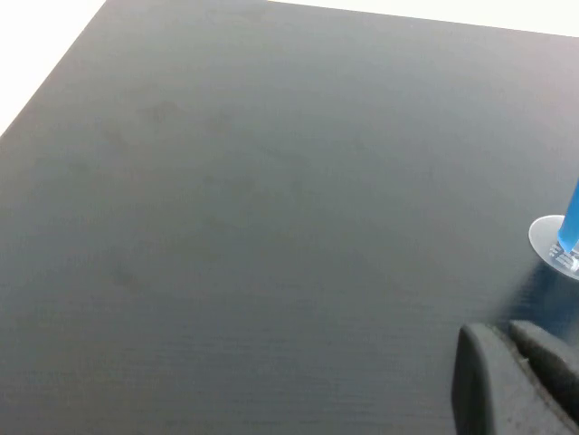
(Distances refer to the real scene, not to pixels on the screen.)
The segment joining the spot at (14, 173) and the spot at (442, 167) has a length of 25.6 cm.
Between the spot at (70, 400) and the spot at (523, 341), the object deeper in the scene is the spot at (70, 400).
The spot at (543, 83) and the spot at (84, 29) are 39.9 cm apart.
The spot at (442, 167) lies at roughly 36.1 cm from the camera.
From the viewpoint of this photo, the spot at (191, 99) is 39.3 cm away.
Of the two, the spot at (543, 83) and the spot at (14, 173), the farther is the spot at (543, 83).
